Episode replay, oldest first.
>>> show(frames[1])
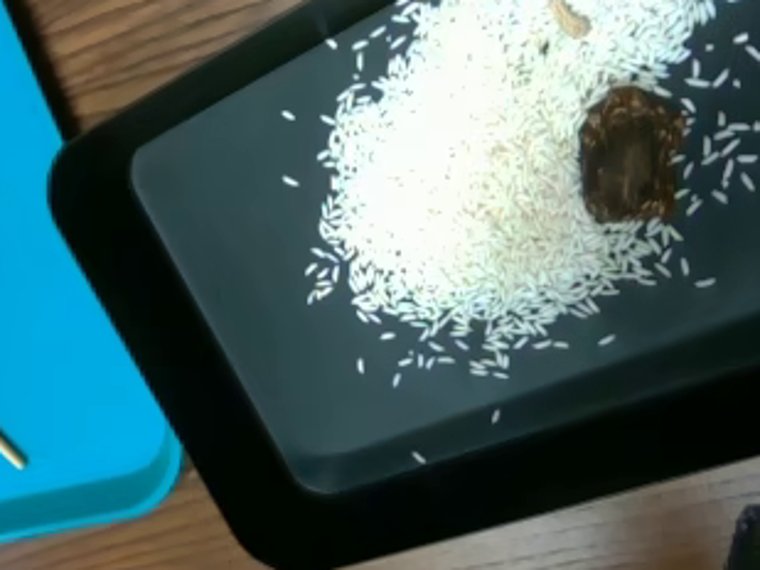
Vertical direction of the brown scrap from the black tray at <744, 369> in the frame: up
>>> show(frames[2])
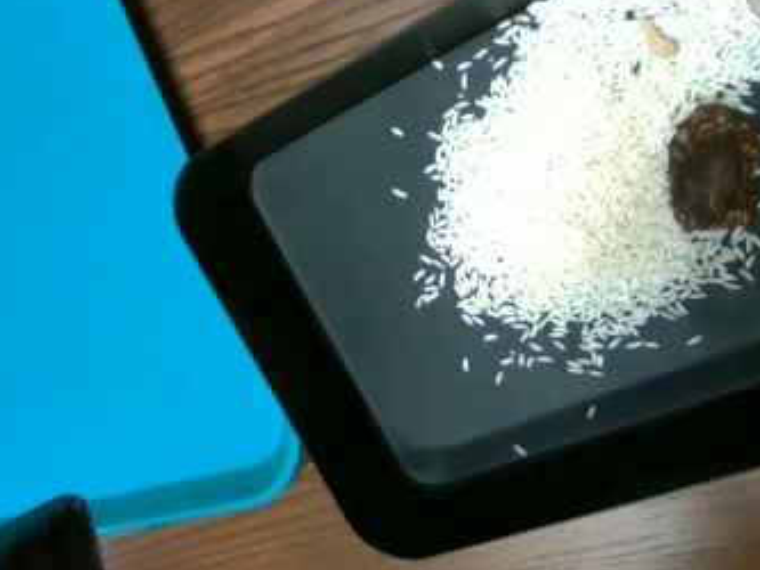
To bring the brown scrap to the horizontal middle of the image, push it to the left.
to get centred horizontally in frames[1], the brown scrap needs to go left.
